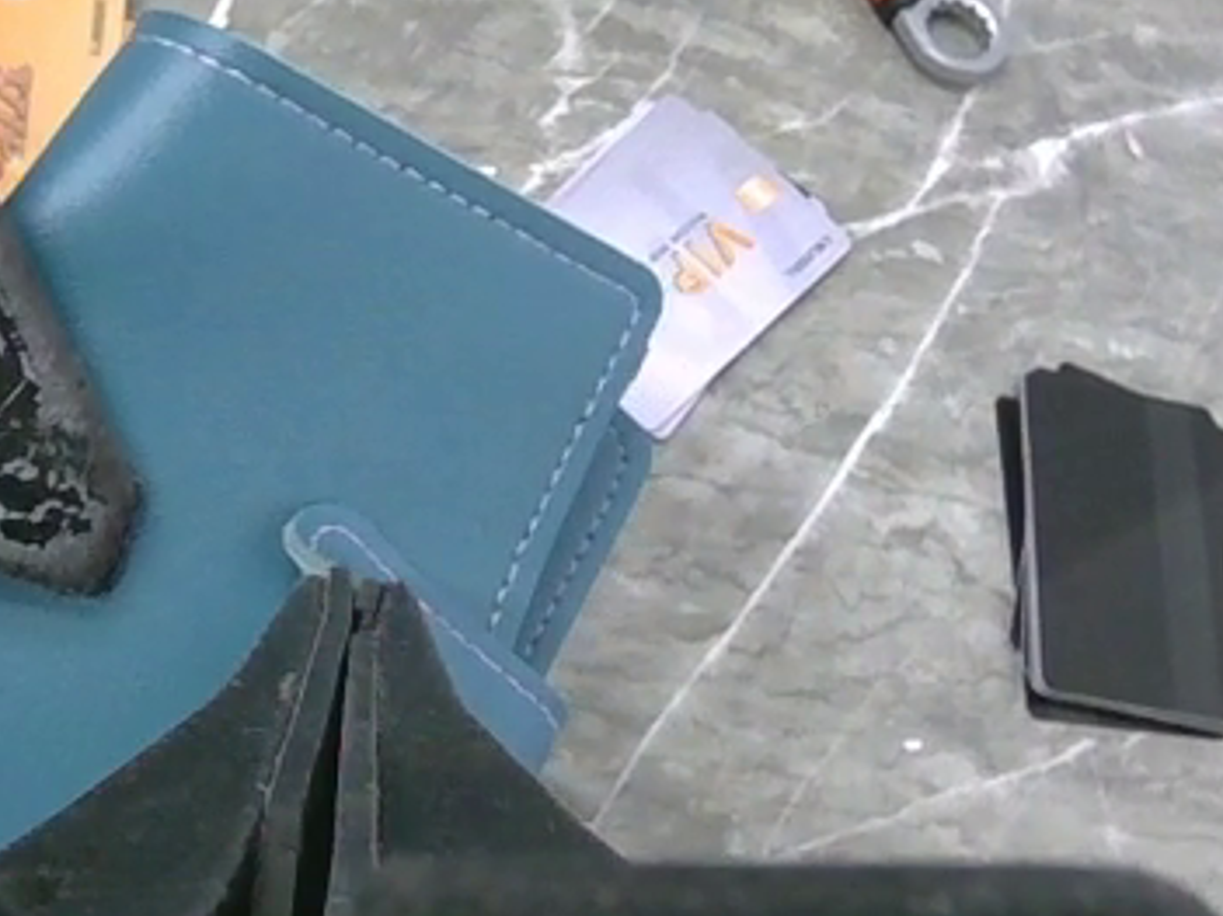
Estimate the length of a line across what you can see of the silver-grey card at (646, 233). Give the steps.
Actual size ≈ 6.3 cm
Edges: (582, 171), (758, 340)
Apparent size = √((758 - 582)² + (340 - 171)²) = 244 px
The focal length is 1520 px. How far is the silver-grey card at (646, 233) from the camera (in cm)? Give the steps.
Distance = focal length · actual size / apparent size = 1520 · 6.3 / 244 = 39.2 cm
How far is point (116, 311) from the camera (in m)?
0.146
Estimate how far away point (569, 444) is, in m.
0.159
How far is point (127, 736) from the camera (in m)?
0.149
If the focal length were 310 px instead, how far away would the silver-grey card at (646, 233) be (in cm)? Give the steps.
Distance = focal length · actual size / apparent size = 310 · 6.3 / 244 = 8.0 cm
